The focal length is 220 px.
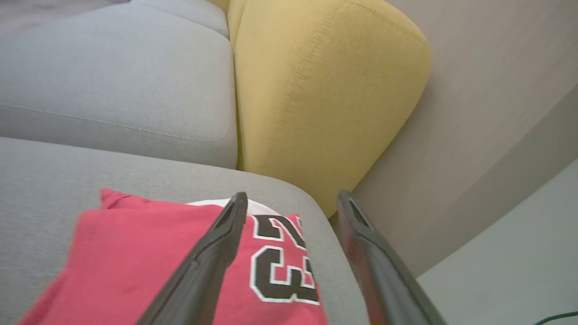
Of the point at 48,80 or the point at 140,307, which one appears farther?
the point at 48,80

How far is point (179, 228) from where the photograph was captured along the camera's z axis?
17.6cm

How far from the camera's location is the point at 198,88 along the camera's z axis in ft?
1.904

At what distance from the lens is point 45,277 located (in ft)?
0.530

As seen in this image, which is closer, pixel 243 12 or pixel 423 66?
pixel 423 66

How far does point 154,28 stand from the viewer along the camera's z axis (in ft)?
2.665

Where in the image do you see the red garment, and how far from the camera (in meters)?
(136,253), 0.159 meters

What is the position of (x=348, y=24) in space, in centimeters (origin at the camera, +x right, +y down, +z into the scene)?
(9.4, -25.0, 35.0)

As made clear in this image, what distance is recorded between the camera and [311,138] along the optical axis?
0.457m

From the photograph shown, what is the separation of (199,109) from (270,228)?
413 mm

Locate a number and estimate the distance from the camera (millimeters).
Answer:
(281, 271), 186 millimeters

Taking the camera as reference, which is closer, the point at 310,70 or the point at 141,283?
the point at 141,283

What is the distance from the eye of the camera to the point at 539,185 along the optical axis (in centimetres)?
34.6

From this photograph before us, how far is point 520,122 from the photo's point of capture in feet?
1.116

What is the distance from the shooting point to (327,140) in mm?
467

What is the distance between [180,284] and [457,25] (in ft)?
2.024

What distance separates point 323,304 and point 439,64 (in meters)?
0.517

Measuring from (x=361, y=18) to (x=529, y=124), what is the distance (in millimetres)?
314

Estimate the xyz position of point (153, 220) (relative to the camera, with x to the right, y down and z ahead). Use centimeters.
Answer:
(-10.9, 3.2, 17.6)
